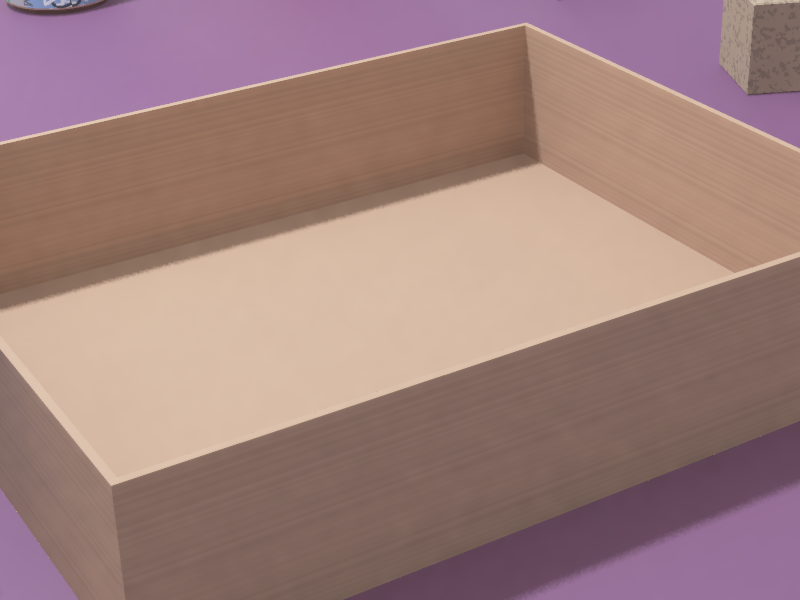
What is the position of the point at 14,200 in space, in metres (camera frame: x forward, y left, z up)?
(0.646, 0.149, 0.038)

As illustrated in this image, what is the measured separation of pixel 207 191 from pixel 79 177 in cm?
5.7

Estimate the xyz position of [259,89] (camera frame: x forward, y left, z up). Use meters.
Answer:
(0.684, 0.057, 0.086)

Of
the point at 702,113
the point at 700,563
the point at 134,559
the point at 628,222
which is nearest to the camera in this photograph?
the point at 134,559

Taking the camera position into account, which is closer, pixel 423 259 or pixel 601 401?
pixel 601 401

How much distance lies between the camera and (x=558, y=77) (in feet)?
2.40

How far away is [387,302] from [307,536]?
0.19m

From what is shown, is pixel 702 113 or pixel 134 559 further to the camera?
pixel 702 113

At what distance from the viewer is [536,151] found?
2.497ft

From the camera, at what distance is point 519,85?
75.4 centimetres

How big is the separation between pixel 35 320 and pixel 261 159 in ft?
0.40

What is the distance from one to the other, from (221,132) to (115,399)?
143 millimetres

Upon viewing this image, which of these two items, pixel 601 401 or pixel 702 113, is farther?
pixel 702 113

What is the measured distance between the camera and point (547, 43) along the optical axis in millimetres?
731

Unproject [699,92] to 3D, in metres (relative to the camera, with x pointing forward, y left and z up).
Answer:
(0.842, -0.151, 0.104)

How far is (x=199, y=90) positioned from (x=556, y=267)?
27.1 cm

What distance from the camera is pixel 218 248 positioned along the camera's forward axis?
0.69m

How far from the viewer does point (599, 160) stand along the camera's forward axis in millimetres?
720

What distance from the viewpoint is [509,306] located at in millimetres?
640

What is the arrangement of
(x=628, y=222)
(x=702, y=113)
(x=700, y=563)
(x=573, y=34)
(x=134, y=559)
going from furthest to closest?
(x=573, y=34)
(x=628, y=222)
(x=702, y=113)
(x=700, y=563)
(x=134, y=559)

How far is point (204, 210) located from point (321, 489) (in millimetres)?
249

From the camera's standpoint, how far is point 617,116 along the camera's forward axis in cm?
70.0

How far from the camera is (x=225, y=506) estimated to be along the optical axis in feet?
1.48
